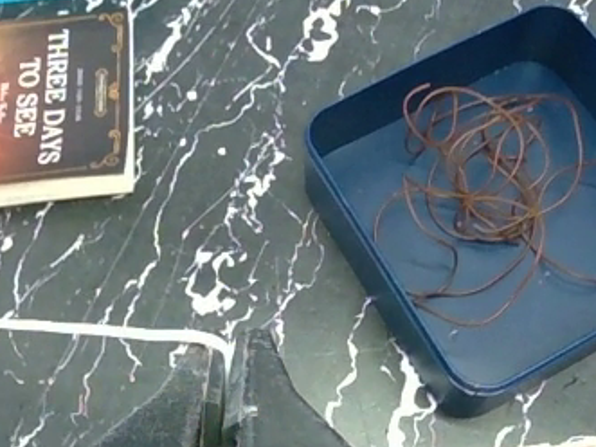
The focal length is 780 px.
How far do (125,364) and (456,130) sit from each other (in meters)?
0.25

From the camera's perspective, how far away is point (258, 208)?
0.49 m

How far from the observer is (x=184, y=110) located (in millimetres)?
519

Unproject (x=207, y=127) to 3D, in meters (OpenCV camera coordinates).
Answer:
(-0.059, -0.063, 0.513)

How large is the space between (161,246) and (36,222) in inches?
3.26

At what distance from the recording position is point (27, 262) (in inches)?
18.74

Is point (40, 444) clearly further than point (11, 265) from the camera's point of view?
No

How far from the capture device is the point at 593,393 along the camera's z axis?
42.8 centimetres

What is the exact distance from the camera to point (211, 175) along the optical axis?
49.7cm

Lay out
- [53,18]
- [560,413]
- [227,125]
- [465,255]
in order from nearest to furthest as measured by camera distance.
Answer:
[560,413]
[465,255]
[227,125]
[53,18]

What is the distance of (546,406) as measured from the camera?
427 mm

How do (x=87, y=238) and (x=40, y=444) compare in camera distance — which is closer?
(x=40, y=444)

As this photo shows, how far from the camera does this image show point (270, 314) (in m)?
0.46

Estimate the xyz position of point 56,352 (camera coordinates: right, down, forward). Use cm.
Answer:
(-14.2, 7.6, 45.1)

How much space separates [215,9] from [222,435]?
0.50 metres

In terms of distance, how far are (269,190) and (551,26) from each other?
0.20 metres

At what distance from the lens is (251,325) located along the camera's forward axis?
1.486 feet

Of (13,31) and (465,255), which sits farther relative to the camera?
(13,31)

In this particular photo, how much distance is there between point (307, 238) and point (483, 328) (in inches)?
4.57

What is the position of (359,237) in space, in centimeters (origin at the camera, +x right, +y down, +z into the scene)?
(3.2, 0.8, 41.8)

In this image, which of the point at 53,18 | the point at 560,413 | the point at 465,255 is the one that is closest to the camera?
the point at 560,413

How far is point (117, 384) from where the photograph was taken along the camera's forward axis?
1.446ft

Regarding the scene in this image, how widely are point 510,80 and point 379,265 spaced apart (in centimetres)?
18.0
